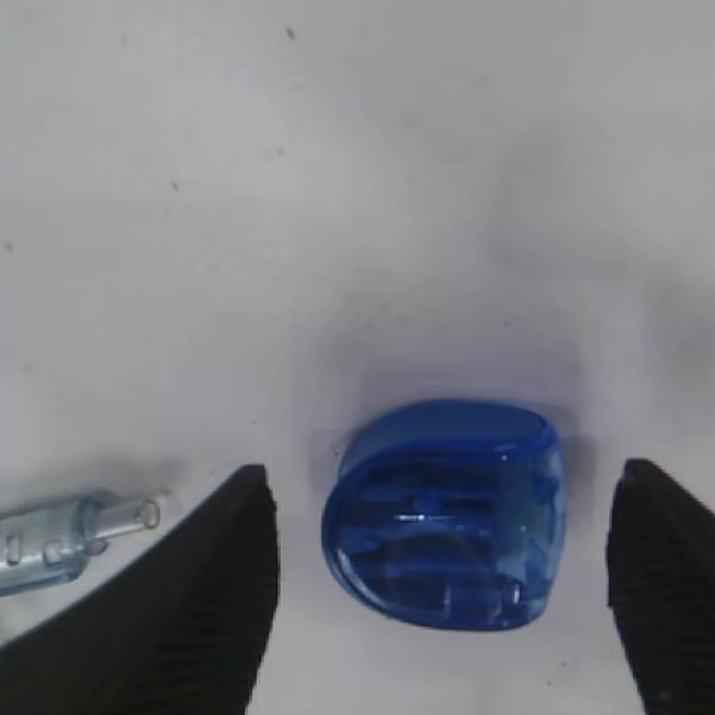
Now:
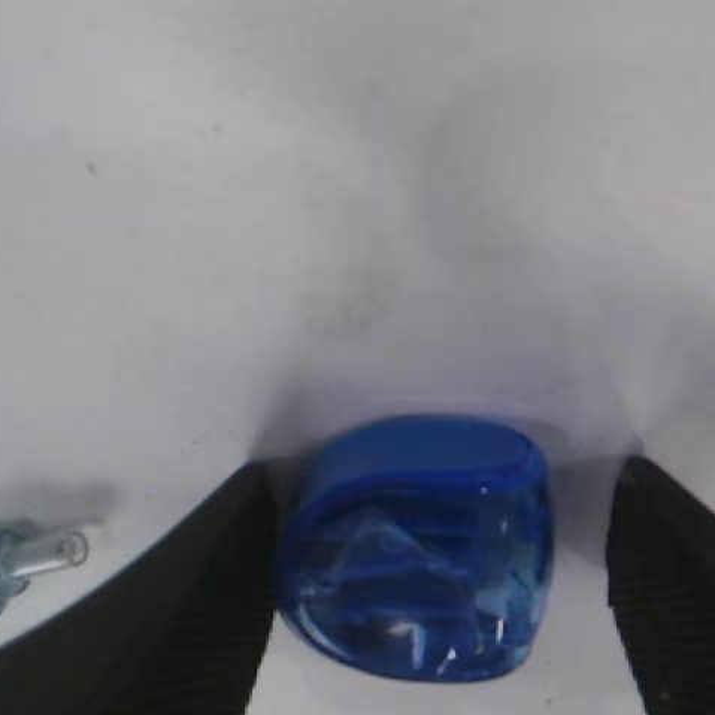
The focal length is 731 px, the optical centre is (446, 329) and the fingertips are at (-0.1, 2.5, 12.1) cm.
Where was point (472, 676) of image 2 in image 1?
[494, 626]
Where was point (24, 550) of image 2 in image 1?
[105, 515]
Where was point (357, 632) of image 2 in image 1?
[395, 584]
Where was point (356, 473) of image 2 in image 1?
[394, 440]
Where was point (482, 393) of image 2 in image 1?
[503, 380]
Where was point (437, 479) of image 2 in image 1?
[464, 445]
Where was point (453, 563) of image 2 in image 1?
[476, 525]
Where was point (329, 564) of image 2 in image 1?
[370, 522]
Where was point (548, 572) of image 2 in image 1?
[560, 534]
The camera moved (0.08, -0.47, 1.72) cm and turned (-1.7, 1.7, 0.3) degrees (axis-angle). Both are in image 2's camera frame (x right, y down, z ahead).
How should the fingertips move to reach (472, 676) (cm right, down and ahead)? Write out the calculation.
Same point in image 1: (494, 626)
Lens distortion: small
Without the rotation = (494, 626) rotated by (1.7, -1.7, -0.3) degrees = (473, 600)
Disparity in y = 600 - 676 = -76 px
Pixels from centre = 600 - 329 = 271 px
Depth = (focal length * move down - pixels from centre * move ahead) / disparity = (731 * (-0.47) - 271 * 1.72) / (-76) = (-343.57 - 466.12) / (-76) = -809.69 / (-76) = 10.7 cm
Right of the camera = (x - centre x) * depth / focal length = (472 - 446) * 10.7 / 731 = 0.4 cm
Down from the camera = (y - centre y) * depth / focal length = (676 - 329) * 10.7 / 731 = 5.1 cm
From the fingertips = (right, down, depth) - fingertips = (0.4, 5.1, 10.7) - (-0.1, 2.5, 12.1) = (0.5, 2.6, -1.4) cm
Is that point where the fingertips would close? maybe
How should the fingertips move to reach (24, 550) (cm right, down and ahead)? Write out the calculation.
Same point in image 1: (105, 515)
Lens distortion: small
Without the rotation = (105, 515) rotated by (1.7, -1.7, -0.3) degrees = (82, 496)
Disparity in x = 82 - 24 = 58 px
Pixels from centre = 82 - 446 = -364 px
Depth = (focal length * move right - pixels from centre * move ahead) / disparity = (731 * 0.08 - (-364) * 1.72) / 58 = (58.48 - (-626.08)) / 58 = 684.56 / 58 = 11.8 cm
Right of the camera = (x - centre x) * depth / focal length = (24 - 446) * 11.8 / 731 = -6.8 cm
Down from the camera = (y - centre y) * depth / focal length = (550 - 329) * 11.8 / 731 = 3.6 cm
From the fingertips = (right, down, depth) - fingertips = (-6.8, 3.6, 11.8) - (-0.1, 2.5, 12.1) = (-6.7, 1.1, -0.3) cm
Is that point where the fingertips would close? no
